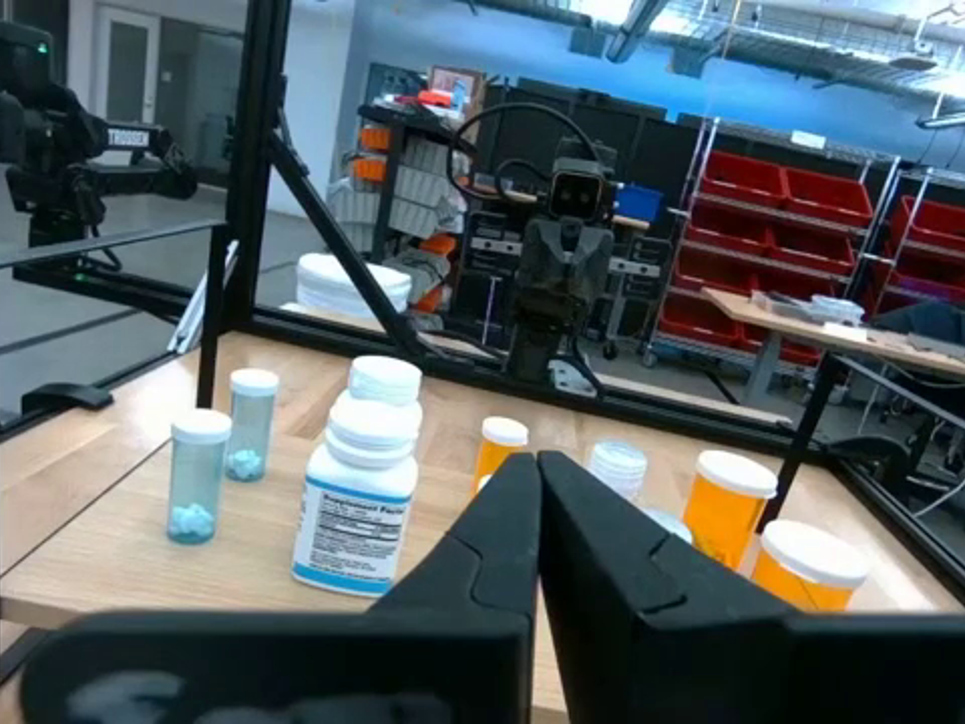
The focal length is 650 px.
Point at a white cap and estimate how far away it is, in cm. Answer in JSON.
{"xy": [728, 469], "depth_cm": 37.5}
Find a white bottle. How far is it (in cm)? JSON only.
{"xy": [360, 469], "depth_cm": 28.1}
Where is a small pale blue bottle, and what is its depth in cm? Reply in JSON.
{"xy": [254, 383], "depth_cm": 36.2}
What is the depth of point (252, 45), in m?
0.691
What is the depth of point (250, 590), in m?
0.292
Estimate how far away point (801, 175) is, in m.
4.255
